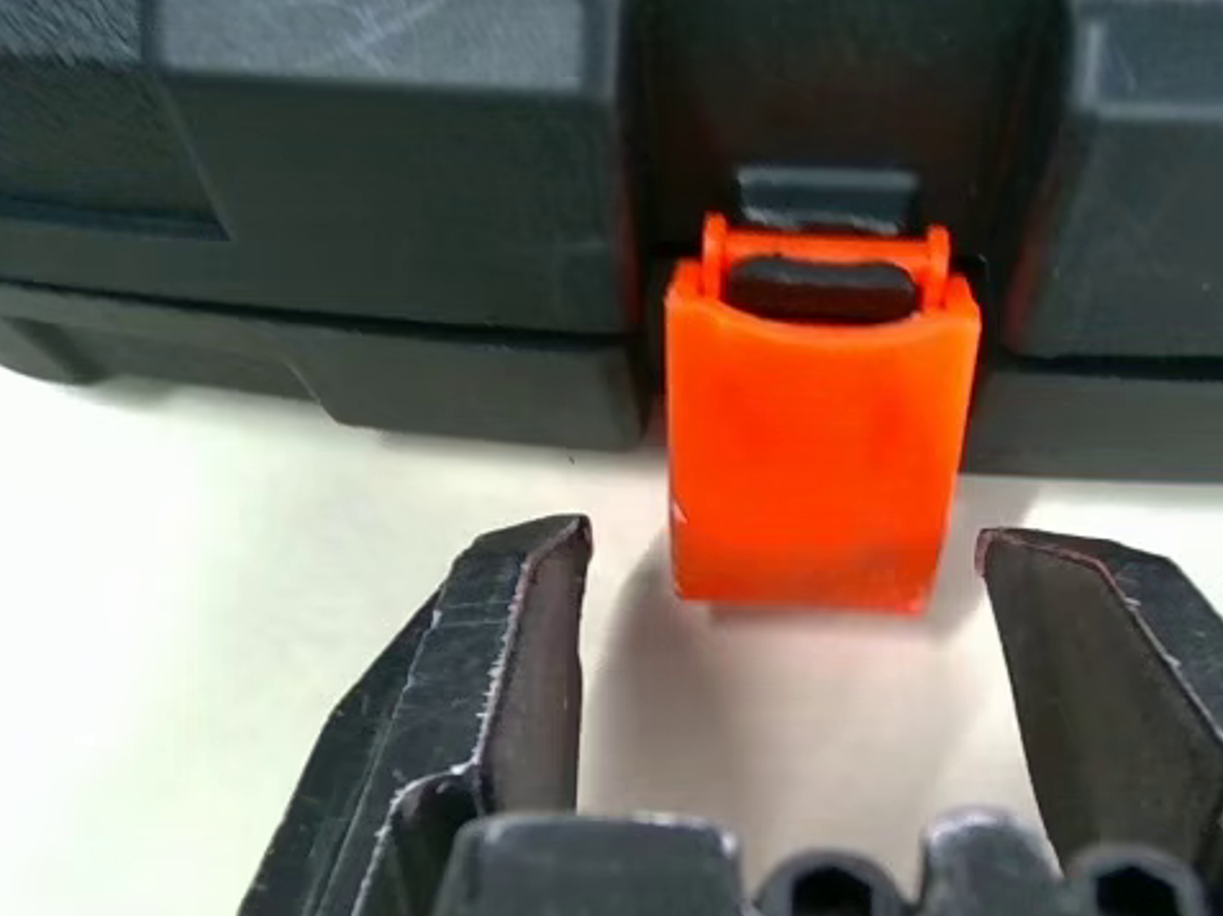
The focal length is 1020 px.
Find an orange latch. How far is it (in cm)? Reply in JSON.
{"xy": [821, 440], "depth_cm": 9.4}
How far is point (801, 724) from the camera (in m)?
0.12
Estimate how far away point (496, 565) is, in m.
0.09
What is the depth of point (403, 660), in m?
0.07
